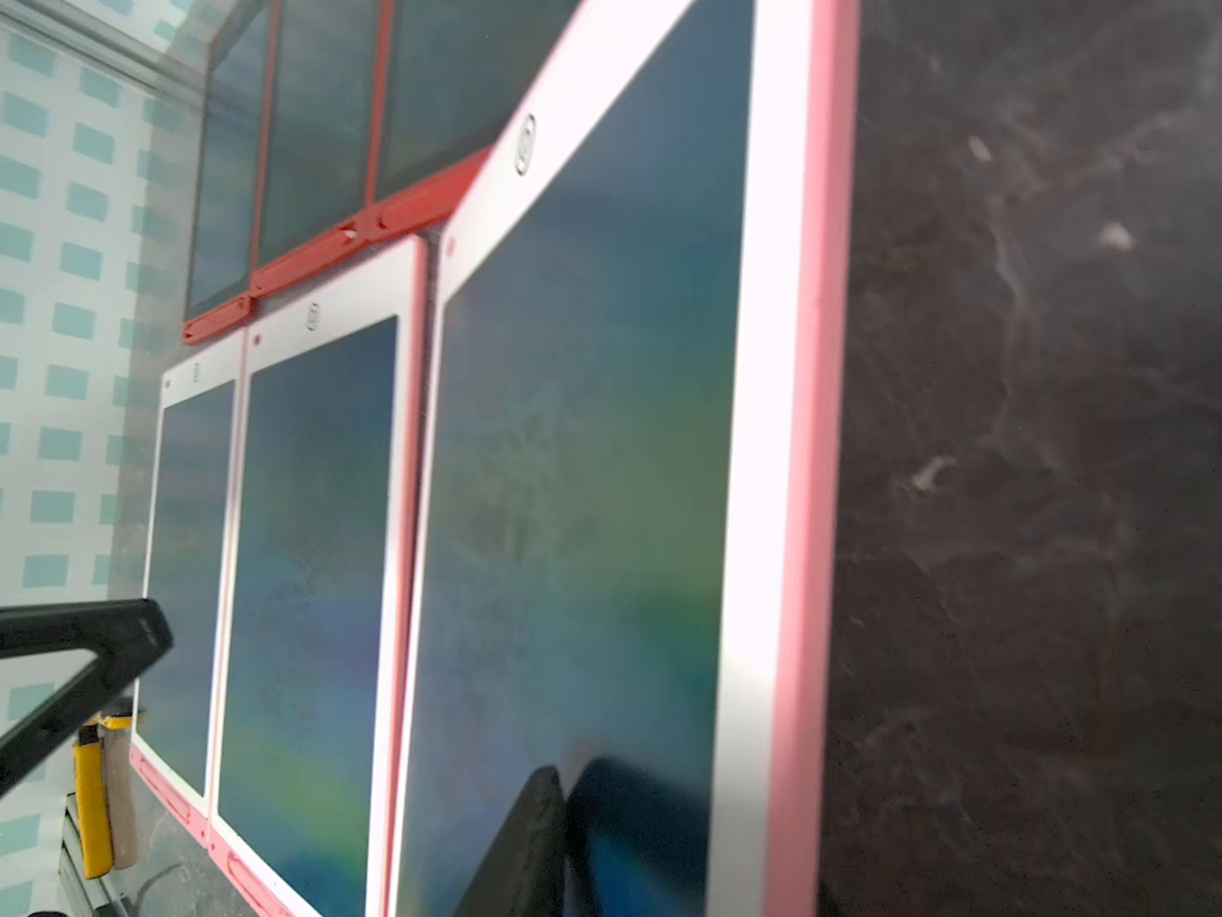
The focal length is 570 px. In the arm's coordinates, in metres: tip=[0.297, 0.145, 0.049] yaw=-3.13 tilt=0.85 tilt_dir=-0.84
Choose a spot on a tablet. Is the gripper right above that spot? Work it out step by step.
Tablet: pixel (308, 701)
Going straight down, the gripper lands at: (655, 813)
Offset right in the image ≈ -0.218 m
Offset up in the image ≈ -0.016 m (measured parallel to the ground, though from here the point appears above the landing spot)
Image right, in the arm's axes = (cos(yaw), sin(yaw)) = (cos(-3.13), sin(-3.13)) = (-1.000, -0.012)
Image up, in the arm's axes = (-sin(yaw), cos(yaw)) = (0.012, -1.000)
Move = offset right · image right + offset up · image up = -0.218 · (-1.000, -0.012) + (-0.016) · (0.012, -1.000) = (0.218, 0.019) m
Goal = tip + move = (0.297, 0.145) + (0.218, 0.019) = (0.515, 0.164) m
Length of the move = √(0.218² + 0.019²) = 0.219 m
Lined up (within 0.02 m)? 0.219 ≥ 0.02, so no
